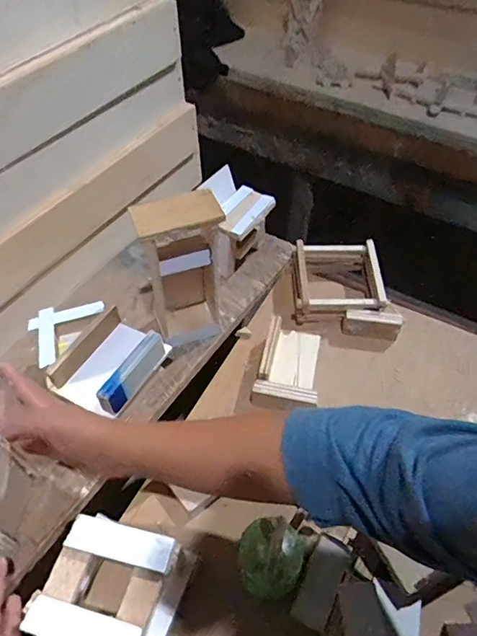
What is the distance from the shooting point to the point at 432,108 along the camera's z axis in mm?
1277

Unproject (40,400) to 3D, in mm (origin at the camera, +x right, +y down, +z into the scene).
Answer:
(-182, 76, 439)

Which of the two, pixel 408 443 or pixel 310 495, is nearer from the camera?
pixel 408 443

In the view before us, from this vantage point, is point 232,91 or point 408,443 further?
point 232,91

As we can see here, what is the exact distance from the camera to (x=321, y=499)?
369mm

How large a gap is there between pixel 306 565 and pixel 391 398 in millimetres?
235

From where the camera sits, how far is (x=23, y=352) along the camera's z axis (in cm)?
63.2

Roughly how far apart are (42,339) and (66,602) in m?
0.27

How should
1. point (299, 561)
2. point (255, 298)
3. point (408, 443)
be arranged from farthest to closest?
point (255, 298) > point (299, 561) > point (408, 443)

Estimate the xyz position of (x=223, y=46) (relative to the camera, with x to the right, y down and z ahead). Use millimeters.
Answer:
(-46, -842, 1482)

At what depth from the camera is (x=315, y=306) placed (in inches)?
24.45

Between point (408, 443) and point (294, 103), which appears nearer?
point (408, 443)

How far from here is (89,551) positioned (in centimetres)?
39.7

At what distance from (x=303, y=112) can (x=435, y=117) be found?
335 millimetres

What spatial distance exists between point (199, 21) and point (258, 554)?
1.49 metres

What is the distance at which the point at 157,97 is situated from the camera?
0.66m

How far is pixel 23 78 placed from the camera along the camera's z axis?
1.584 ft

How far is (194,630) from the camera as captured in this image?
43.7 centimetres

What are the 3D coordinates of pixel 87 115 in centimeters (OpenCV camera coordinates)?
(-17.8, -23.9, 56.3)

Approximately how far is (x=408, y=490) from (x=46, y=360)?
1.265ft

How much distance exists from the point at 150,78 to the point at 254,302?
1.070ft

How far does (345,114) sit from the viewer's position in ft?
3.96

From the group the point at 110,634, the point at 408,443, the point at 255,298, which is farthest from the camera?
the point at 255,298
